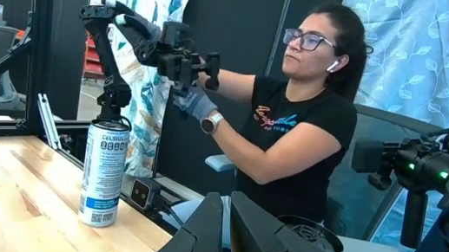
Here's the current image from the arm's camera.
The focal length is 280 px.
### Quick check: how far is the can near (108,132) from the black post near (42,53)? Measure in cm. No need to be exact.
I'd say 41 cm.

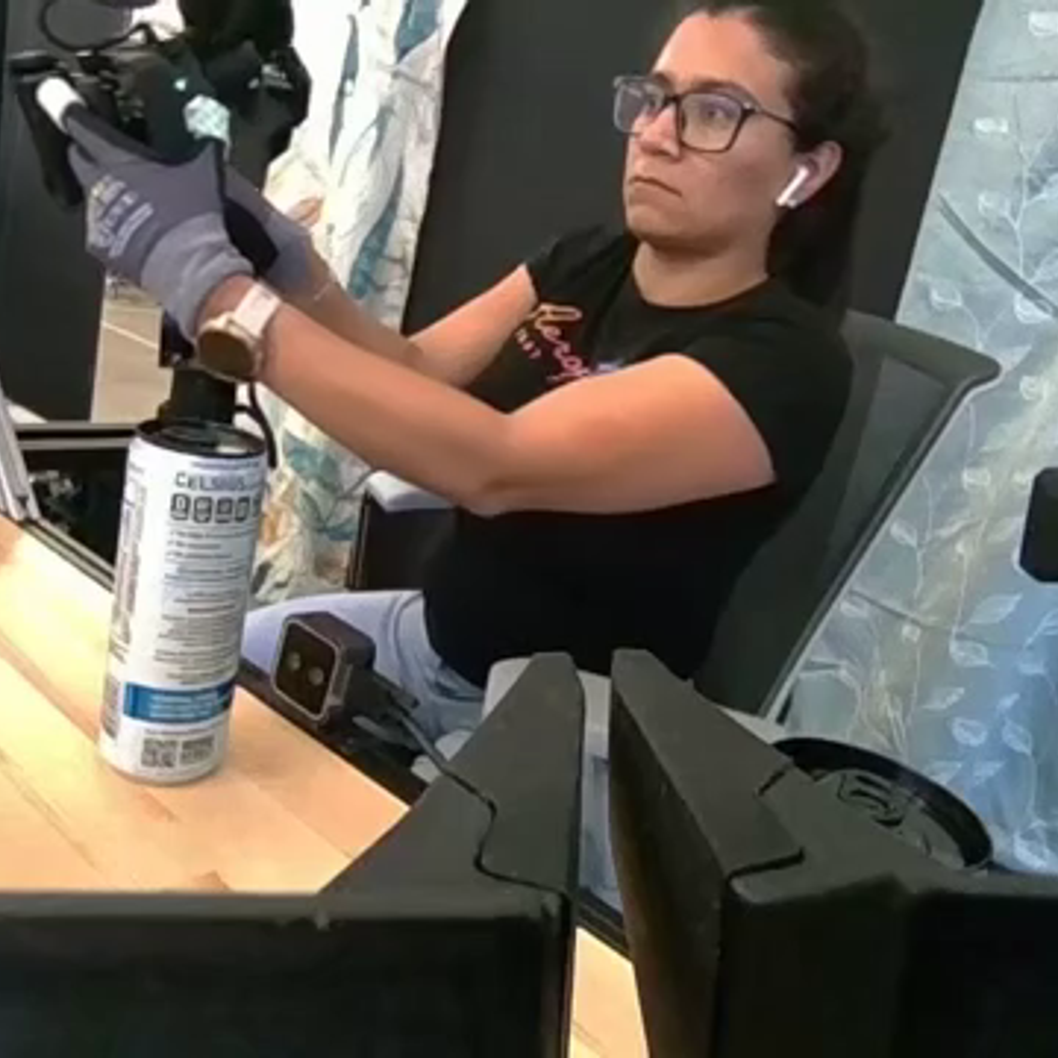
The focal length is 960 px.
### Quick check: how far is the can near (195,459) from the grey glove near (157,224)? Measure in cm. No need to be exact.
I'd say 14 cm.

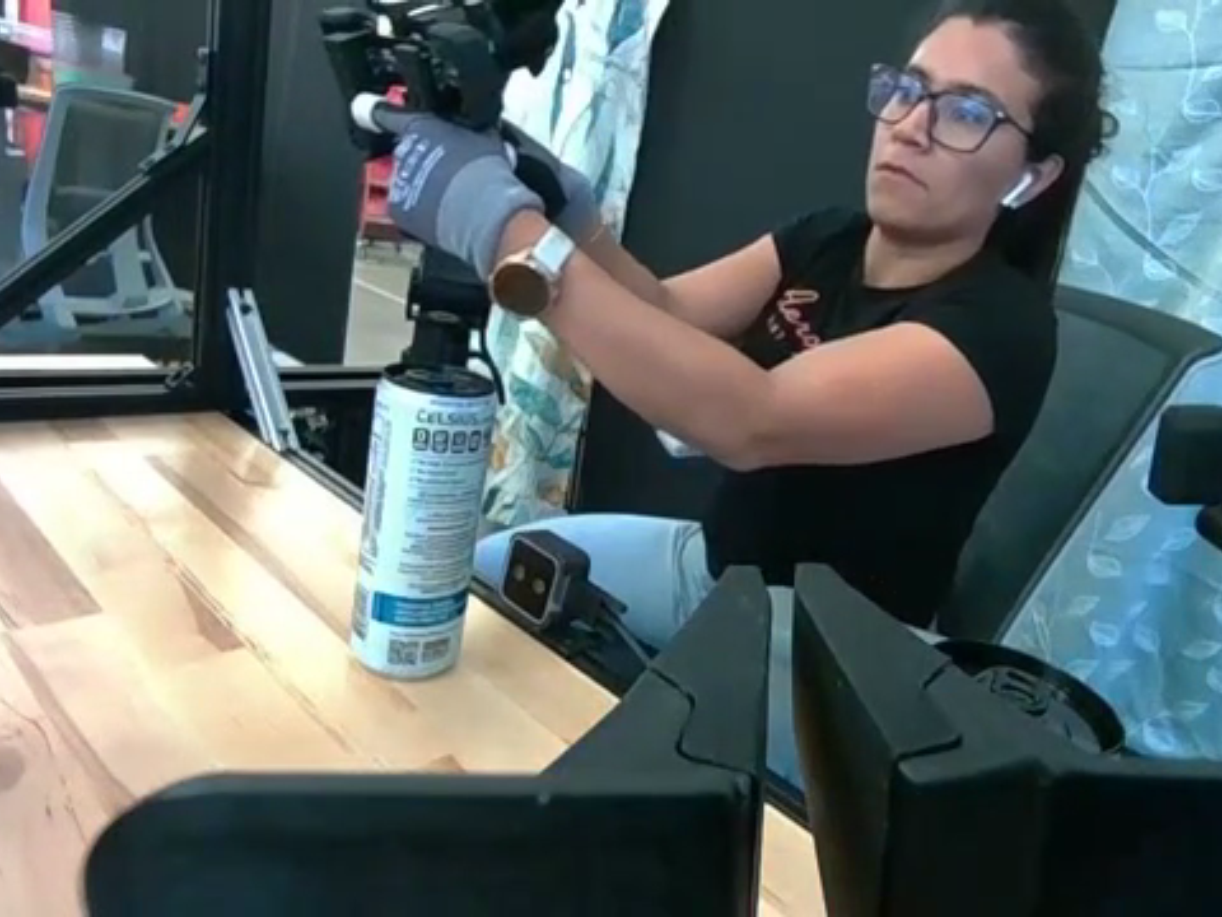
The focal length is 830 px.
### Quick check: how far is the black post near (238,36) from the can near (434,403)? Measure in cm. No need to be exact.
I'd say 44 cm.

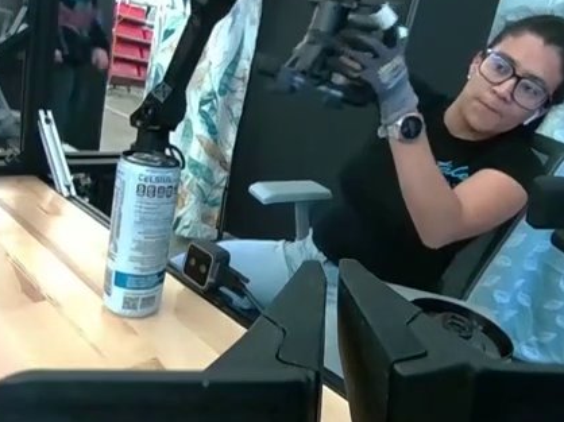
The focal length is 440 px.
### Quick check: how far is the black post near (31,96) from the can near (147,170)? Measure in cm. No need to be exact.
I'd say 41 cm.

